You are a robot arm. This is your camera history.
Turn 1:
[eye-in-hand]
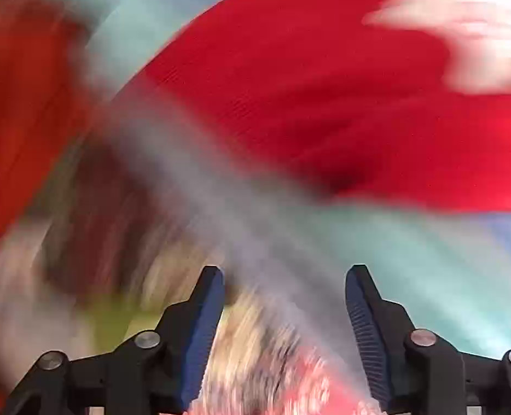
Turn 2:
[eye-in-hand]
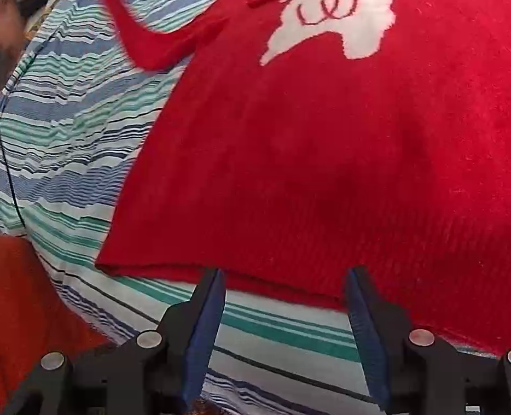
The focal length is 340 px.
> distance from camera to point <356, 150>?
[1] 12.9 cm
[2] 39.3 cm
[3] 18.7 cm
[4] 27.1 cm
3
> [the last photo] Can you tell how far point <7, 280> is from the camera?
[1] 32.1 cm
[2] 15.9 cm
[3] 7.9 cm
1
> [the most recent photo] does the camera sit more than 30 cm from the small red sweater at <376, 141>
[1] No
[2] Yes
1
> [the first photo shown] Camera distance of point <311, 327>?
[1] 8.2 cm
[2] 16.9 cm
2
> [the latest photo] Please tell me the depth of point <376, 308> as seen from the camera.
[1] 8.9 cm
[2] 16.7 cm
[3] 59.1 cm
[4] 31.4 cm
1
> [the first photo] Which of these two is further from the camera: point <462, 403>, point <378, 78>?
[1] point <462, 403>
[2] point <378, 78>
2
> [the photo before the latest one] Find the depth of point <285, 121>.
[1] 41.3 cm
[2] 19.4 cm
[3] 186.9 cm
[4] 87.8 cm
2
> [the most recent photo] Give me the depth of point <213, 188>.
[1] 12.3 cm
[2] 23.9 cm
2
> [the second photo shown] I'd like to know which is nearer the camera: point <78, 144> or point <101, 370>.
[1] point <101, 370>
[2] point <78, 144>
1
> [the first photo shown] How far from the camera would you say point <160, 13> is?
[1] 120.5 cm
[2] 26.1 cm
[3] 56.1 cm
2
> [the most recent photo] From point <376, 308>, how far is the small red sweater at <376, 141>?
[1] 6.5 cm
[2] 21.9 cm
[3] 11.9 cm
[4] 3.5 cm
3
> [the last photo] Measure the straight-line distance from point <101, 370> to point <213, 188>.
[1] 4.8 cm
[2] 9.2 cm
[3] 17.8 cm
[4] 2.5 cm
3
